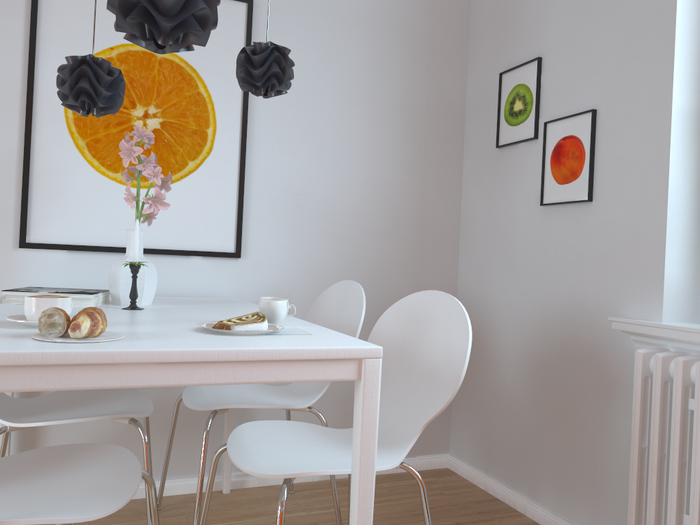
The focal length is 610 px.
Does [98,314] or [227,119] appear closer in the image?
[98,314]

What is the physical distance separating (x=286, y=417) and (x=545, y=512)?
106 cm

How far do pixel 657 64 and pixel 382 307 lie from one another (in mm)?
1406

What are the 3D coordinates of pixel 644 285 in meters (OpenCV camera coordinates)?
(0.98, 0.09, 1.90)

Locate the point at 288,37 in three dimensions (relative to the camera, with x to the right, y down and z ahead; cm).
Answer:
(-18, -91, 252)

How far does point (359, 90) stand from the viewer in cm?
265

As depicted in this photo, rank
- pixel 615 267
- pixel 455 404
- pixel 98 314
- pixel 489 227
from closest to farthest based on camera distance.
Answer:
1. pixel 98 314
2. pixel 615 267
3. pixel 489 227
4. pixel 455 404

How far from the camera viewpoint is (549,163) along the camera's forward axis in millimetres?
2308

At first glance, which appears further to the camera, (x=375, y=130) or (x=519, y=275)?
(x=375, y=130)

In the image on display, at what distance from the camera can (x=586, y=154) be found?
2135 millimetres

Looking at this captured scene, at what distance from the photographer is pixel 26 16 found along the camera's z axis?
216 cm

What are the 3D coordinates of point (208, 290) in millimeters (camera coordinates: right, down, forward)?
(-493, 140, 2413)

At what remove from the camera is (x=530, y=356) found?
7.77ft

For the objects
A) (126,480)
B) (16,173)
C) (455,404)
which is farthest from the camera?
(455,404)

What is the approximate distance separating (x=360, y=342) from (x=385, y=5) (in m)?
1.91

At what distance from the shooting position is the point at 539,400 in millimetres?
2312

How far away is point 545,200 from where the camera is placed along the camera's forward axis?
232 cm

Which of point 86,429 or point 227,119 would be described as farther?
point 227,119

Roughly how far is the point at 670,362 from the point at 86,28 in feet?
7.32

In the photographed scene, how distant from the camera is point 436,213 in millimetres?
2806

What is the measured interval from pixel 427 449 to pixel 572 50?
1.81m

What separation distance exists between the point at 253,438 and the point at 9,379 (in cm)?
74

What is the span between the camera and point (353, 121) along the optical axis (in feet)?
8.66
